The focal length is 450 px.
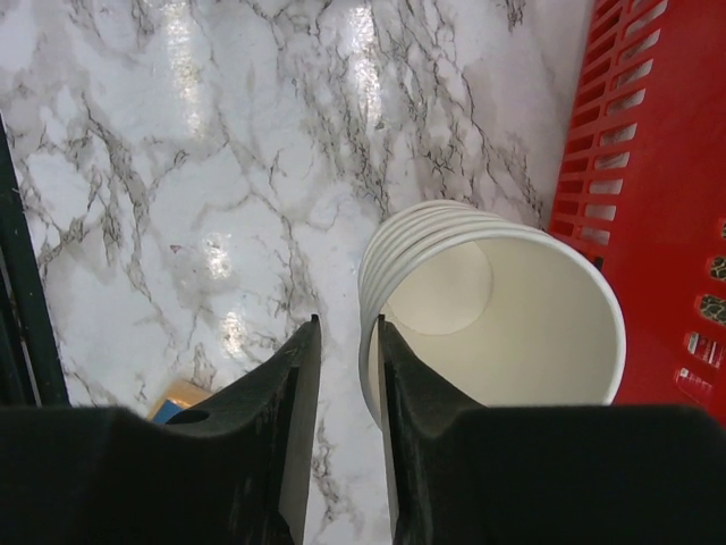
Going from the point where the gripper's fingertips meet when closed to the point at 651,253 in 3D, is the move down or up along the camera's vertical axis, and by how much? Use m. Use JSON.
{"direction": "up", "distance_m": 0.030}

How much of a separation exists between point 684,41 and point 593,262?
0.119m

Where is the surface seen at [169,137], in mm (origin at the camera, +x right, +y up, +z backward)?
(-146, 102, -329)

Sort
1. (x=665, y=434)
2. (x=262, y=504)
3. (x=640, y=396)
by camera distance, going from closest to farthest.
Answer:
(x=665, y=434)
(x=262, y=504)
(x=640, y=396)

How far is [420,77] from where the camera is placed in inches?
12.98

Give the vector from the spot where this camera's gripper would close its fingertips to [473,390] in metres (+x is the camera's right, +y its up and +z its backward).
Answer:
(0.051, -0.028, -0.036)

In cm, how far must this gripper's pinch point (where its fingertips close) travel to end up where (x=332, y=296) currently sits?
21.3

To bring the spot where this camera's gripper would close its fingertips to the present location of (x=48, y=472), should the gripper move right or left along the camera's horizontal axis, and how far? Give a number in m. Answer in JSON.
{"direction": "left", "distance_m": 0.017}

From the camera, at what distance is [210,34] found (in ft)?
1.037

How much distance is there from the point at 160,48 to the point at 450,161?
0.228m

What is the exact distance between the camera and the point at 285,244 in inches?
13.81

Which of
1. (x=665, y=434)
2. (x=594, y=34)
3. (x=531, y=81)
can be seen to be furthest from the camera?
(x=531, y=81)

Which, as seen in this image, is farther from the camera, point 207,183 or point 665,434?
point 207,183

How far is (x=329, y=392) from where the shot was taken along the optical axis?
1.243ft

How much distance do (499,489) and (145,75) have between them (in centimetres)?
37.1

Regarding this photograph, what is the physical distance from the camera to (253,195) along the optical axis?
342mm

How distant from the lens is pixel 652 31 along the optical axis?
0.771ft

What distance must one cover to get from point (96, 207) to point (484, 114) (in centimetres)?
30.4

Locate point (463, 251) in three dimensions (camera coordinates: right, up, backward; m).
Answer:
(0.051, 0.012, -0.234)

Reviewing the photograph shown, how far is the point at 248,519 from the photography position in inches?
2.49

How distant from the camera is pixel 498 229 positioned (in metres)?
0.143

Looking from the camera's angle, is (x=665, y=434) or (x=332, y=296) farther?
(x=332, y=296)

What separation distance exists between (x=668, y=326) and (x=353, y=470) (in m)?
0.293

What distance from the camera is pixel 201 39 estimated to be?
0.316 m

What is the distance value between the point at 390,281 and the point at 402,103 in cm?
22.7

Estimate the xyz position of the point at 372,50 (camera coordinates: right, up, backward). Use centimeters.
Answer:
(0.5, 16.4, -32.4)

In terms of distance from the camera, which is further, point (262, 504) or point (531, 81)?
point (531, 81)
